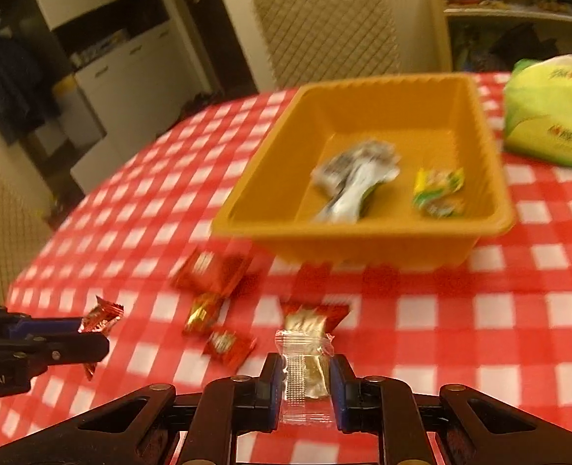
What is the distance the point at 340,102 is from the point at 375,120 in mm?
47

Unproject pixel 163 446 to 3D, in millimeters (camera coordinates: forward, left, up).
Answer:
(71, 29, -48)

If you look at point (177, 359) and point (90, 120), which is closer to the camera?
point (177, 359)

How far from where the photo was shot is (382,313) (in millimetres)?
246

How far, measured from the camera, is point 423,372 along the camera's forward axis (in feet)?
0.67

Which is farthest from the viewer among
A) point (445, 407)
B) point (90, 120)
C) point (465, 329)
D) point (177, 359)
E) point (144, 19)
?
point (144, 19)

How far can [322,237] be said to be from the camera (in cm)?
24.4

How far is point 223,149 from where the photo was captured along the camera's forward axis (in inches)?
20.69

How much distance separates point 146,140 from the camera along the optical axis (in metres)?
2.37

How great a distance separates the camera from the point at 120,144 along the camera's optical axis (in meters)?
2.18

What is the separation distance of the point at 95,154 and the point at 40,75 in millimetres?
632

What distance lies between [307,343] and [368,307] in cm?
13.3

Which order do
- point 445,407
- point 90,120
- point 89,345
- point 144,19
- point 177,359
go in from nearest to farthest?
point 445,407
point 89,345
point 177,359
point 90,120
point 144,19

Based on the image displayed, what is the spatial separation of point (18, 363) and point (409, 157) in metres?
0.38

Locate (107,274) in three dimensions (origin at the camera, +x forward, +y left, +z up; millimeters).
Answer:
(394, 207, -43)

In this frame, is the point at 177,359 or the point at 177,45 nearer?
the point at 177,359

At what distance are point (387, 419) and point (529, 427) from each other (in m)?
0.03

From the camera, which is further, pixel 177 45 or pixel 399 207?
pixel 177 45

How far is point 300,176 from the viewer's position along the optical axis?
38.0 centimetres

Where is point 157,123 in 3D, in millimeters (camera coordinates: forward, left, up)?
(2433, 899, 782)

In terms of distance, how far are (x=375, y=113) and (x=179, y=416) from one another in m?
0.41

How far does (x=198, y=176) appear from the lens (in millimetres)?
490

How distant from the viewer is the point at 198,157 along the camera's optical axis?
21.06 inches
